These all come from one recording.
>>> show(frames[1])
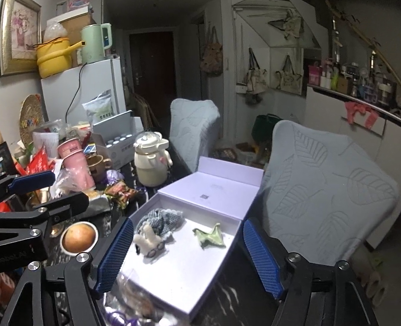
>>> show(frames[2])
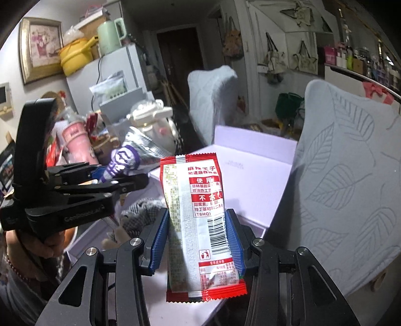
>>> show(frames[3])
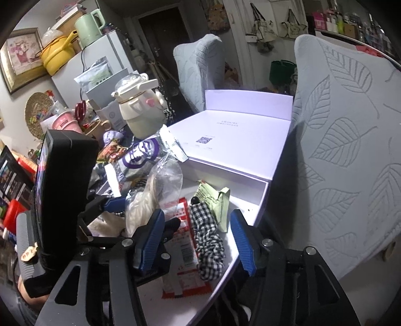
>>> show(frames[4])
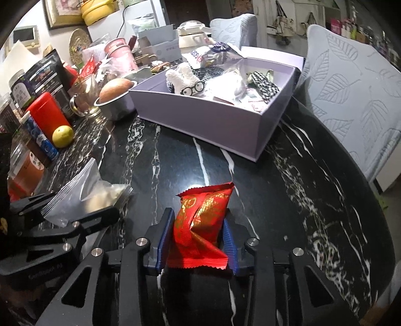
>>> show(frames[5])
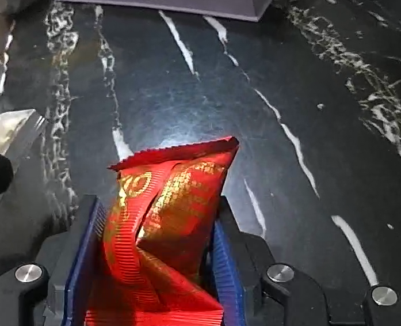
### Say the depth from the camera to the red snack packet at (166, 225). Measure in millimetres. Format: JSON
{"estimate_mm": 100}

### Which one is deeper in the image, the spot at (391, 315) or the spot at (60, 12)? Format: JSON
{"estimate": "spot at (60, 12)"}

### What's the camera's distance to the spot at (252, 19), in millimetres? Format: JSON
{"estimate_mm": 231}

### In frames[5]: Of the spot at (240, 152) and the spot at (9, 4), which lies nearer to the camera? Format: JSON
{"estimate": "spot at (240, 152)"}

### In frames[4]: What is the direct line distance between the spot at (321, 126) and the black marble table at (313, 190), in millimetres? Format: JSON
{"estimate_mm": 128}

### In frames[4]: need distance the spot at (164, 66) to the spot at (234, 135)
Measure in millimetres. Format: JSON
{"estimate_mm": 360}

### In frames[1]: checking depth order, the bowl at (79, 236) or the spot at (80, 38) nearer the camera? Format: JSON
{"estimate": "bowl at (79, 236)"}

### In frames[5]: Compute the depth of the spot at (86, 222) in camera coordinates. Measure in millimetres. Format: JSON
{"estimate_mm": 101}

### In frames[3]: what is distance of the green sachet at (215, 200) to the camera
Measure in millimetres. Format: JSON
{"estimate_mm": 185}

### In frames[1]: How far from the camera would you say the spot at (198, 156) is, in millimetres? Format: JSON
{"estimate_mm": 640}

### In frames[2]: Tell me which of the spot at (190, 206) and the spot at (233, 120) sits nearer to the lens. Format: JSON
{"estimate": "spot at (190, 206)"}

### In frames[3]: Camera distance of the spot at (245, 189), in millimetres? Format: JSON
{"estimate_mm": 177}

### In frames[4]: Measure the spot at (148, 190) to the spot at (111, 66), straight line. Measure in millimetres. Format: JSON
{"estimate_mm": 410}

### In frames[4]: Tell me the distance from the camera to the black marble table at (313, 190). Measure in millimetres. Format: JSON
{"estimate_mm": 124}

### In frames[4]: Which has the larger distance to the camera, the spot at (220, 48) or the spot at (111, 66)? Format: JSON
{"estimate": "spot at (111, 66)"}

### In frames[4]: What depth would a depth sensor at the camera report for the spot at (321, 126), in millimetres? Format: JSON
{"estimate_mm": 177}

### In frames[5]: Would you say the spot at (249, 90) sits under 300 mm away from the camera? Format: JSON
{"estimate": true}

